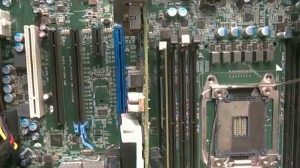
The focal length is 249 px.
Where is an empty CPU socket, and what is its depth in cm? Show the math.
Pixel: (239, 130)
Edge pixels: (202, 124), (277, 124)
Size in the image = 277 - 202 = 75 px
Real size ≈ 7.5 cm
Distance = focal length · real size / size in the image = 249 · 7.5 / 75 = 24.9 cm
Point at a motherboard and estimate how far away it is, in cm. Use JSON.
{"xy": [87, 9], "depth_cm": 23.6}
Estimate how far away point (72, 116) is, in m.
0.24
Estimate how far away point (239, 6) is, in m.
0.23
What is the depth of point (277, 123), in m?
0.24
